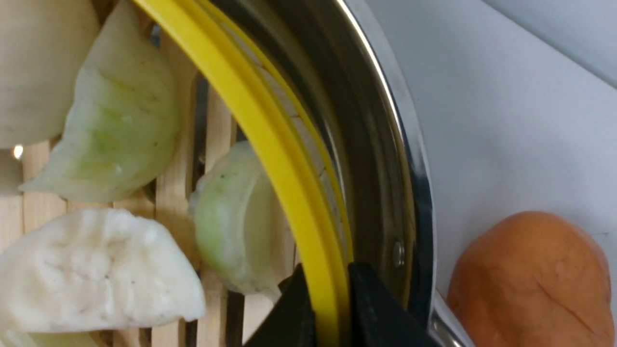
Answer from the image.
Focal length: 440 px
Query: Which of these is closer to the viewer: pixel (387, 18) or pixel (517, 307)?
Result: pixel (517, 307)
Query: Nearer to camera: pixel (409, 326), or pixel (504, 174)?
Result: pixel (409, 326)
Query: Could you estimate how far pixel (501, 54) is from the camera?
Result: 0.201 m
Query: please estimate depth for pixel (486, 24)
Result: 0.201 m
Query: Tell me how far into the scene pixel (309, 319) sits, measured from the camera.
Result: 0.087 m
